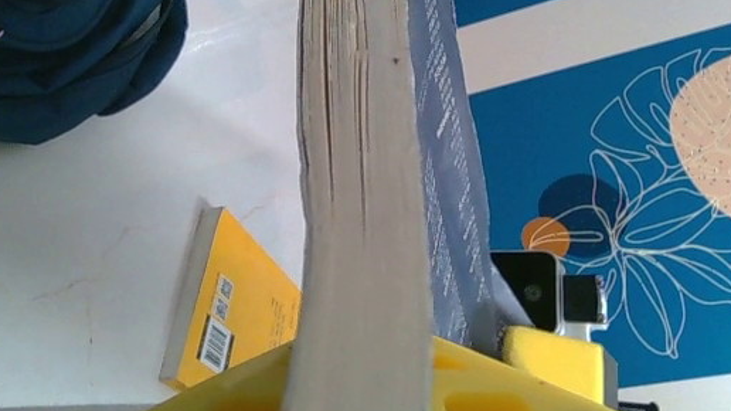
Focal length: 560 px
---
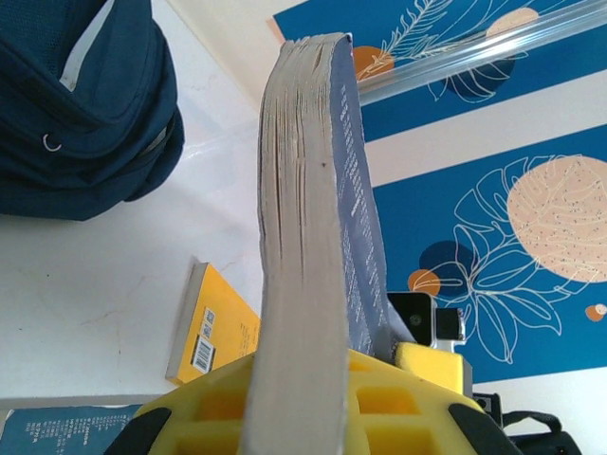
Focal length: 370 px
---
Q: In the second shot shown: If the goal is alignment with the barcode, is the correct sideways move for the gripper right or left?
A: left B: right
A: A
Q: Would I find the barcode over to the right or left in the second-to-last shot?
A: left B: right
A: A
